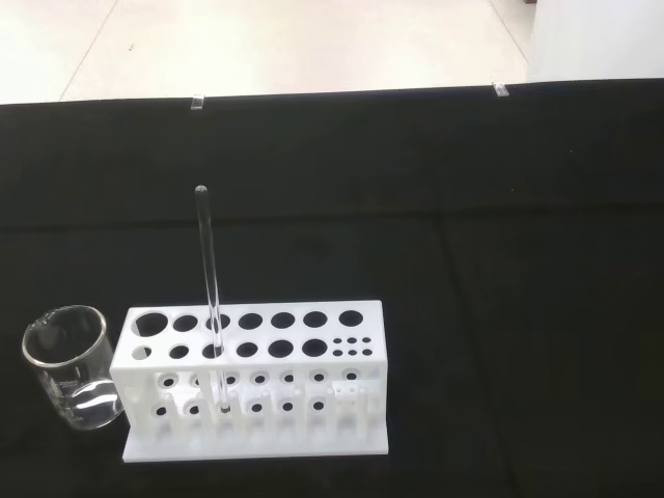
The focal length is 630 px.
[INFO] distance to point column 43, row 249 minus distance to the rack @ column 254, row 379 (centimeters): 21.6
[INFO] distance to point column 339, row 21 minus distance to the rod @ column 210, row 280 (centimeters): 233.7
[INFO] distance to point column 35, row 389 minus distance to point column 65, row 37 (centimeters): -213.0
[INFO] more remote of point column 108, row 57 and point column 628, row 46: point column 108, row 57
